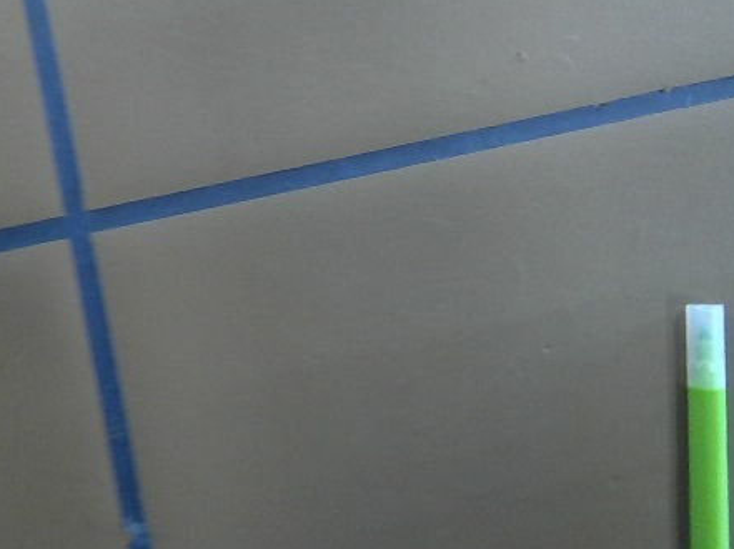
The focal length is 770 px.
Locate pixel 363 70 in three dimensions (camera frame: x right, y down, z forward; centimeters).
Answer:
(-0.2, -9.1, 34.2)

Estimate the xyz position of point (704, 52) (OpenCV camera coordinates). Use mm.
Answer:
(153, -101, 350)

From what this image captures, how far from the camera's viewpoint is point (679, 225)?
348 millimetres

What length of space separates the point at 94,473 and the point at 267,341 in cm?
9.3

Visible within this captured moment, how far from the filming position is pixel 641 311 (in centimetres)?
34.7

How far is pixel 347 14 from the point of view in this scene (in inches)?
13.47

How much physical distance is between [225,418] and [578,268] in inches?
6.64

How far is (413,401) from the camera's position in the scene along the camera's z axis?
0.341 metres

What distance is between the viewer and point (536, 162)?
34.6 cm

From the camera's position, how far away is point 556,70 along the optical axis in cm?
34.7

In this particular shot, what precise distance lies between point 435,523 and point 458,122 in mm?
177

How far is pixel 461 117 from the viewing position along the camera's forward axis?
0.344 metres

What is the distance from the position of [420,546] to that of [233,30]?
0.241m

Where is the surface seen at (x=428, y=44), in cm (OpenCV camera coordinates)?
(2.8, -10.3, 34.4)

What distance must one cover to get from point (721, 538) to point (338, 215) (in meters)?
0.220

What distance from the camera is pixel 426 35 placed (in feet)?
1.128

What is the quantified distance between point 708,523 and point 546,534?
72mm

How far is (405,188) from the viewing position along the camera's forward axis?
342 millimetres
